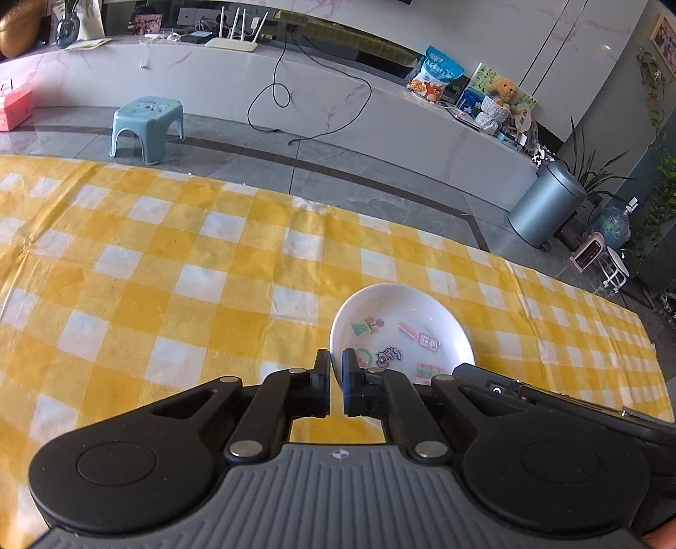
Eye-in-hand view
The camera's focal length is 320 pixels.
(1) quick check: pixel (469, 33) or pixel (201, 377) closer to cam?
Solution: pixel (201, 377)
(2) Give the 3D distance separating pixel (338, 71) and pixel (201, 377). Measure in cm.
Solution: 121.4 centimeters
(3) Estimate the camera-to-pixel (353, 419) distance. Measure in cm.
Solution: 16.4 centimeters
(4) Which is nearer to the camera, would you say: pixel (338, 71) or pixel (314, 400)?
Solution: pixel (314, 400)
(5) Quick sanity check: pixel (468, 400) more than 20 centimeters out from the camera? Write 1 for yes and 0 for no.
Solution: 0
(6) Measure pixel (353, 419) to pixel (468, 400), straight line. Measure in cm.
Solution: 9.3 centimeters
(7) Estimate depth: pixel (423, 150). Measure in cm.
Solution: 122.4 centimeters
